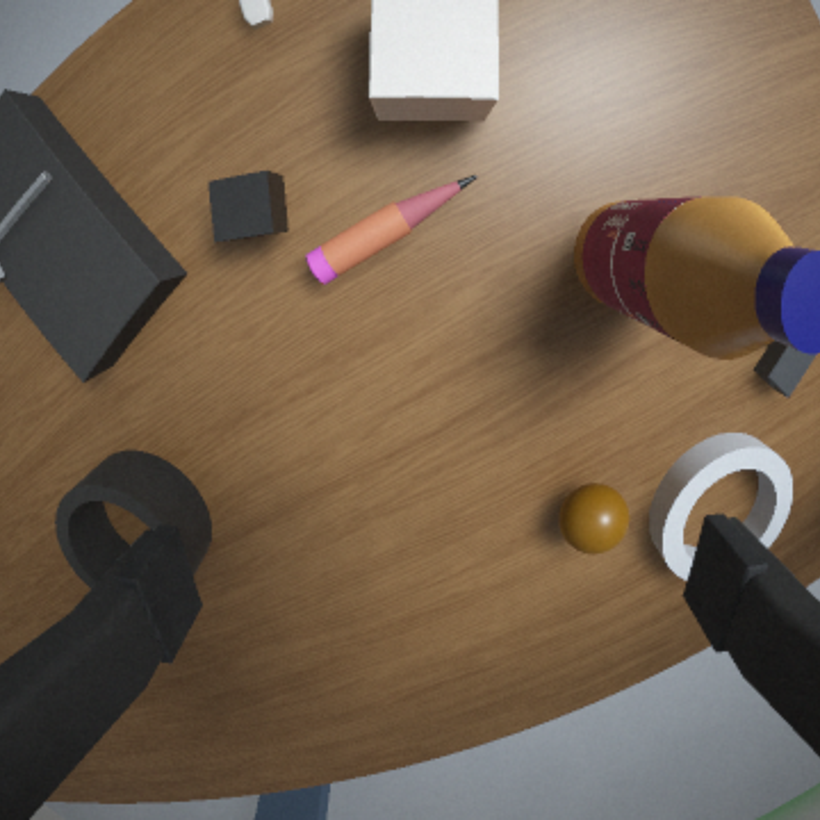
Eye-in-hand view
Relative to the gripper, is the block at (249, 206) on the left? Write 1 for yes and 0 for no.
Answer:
1
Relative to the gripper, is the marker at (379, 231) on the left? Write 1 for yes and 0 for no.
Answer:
1
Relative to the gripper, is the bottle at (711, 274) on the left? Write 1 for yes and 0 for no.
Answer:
0
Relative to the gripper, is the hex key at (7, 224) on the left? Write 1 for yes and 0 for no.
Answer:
1
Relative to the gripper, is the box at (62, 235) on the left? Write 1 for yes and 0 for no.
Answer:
1
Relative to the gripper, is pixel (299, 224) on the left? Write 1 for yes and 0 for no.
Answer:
1
